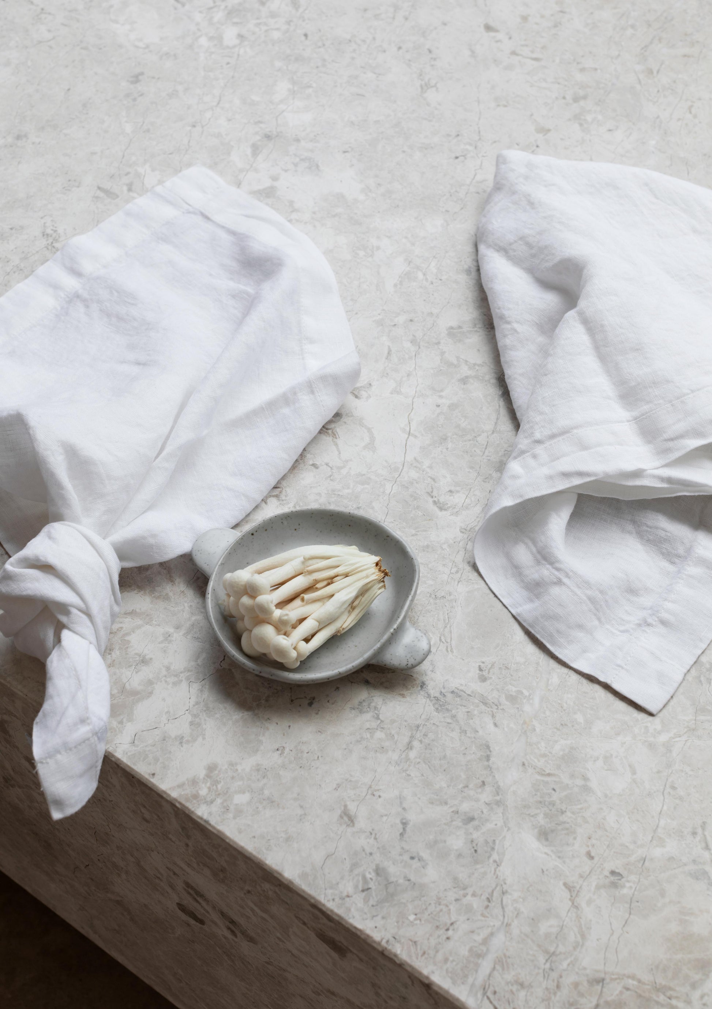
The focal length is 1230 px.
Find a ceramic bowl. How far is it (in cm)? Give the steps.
Position in the image: (340, 650)
Edge pixels: (195, 543), (428, 640)
Size in pixels = √((428 - 195)² + (640 - 543)²) = 252 px
Physical size ≈ 14.8 cm
Distance = focal length · physical size / size in pixels = 1230 · 14.8 / 252 = 72.2 cm
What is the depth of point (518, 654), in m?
0.729
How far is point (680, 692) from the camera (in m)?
0.715
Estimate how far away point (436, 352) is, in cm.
87.1
